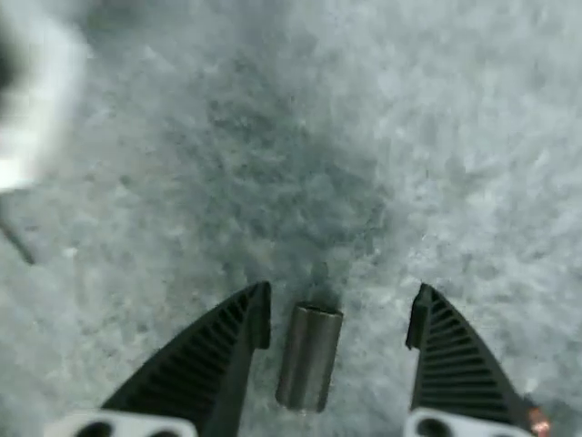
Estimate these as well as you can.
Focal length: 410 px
the loose sleeve at (310, 358) width across: 18 millimeters
longest extent of the loose sleeve at (310, 358): 35 millimeters
the loose sleeve at (310, 358) range from camera: 139 millimeters
